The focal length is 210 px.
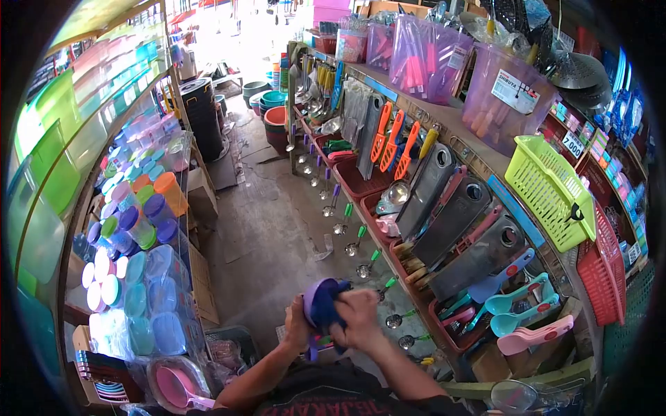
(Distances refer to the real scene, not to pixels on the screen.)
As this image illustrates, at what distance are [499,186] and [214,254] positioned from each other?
1.665 metres

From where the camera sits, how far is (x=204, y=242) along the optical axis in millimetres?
1432

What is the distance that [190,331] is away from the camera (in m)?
0.470

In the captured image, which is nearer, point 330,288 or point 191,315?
point 330,288

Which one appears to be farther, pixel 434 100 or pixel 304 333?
pixel 434 100

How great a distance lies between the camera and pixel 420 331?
1.242m

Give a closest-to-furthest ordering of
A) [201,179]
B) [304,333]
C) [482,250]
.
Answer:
[304,333] < [482,250] < [201,179]

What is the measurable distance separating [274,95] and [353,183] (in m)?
1.917

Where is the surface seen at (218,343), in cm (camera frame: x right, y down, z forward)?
(-65.0, 74.1, 89.2)

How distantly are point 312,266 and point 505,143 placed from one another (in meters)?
1.341

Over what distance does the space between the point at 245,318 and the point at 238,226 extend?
73.9 centimetres

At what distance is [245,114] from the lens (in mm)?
2591

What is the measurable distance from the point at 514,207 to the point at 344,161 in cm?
82.9

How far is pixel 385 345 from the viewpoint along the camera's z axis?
1.087 feet

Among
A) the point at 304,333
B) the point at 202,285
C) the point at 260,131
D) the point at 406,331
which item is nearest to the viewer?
the point at 304,333

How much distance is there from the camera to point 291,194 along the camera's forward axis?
1.867 meters

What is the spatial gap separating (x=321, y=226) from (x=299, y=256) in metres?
0.310

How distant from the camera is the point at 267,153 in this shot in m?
2.077

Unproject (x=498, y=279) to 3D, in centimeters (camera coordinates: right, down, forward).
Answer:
(35.9, 15.1, 35.0)

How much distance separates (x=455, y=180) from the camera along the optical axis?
417mm

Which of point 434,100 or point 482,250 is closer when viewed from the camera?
point 482,250

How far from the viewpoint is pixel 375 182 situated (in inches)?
42.48

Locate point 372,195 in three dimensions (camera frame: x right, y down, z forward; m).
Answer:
(0.174, -0.068, 0.967)
